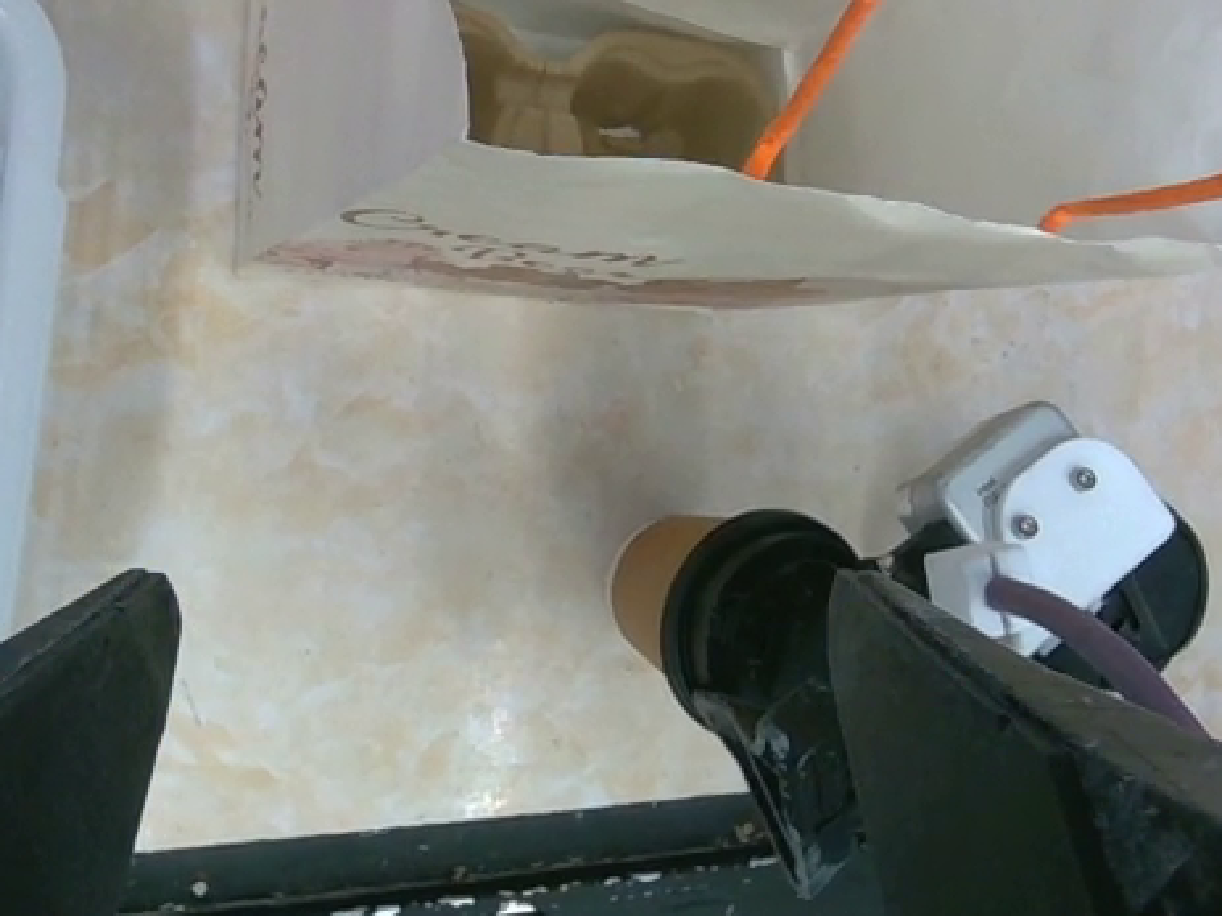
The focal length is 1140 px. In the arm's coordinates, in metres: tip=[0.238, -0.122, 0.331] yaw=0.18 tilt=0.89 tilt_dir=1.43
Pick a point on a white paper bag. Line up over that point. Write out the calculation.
White paper bag: at (1091, 59)
Spot straight below the gripper: (206, 475)
Gap right in the picture: about 0.216 m
Gap up in the picture: about 0.123 m
Picture right, in the arm's axes = (cos(yaw), sin(yaw)) = (cos(0.18), sin(0.18)) = (0.984, 0.179)
Picture up, in the arm's axes = (-sin(yaw), cos(yaw)) = (-0.179, 0.984)
Move = gap right * picture right + gap up * picture up = 0.216 * (0.984, 0.179) + 0.123 * (-0.179, 0.984) = (0.191, 0.160) m
New position = tip + move = (0.238, -0.122) + (0.191, 0.160) = (0.429, 0.038) m
Distance to move = sqrt(0.191^2 + 0.160^2) = 0.249 m
Lined up before the move (within 0.02 m)? 0.249 >= 0.02, so no
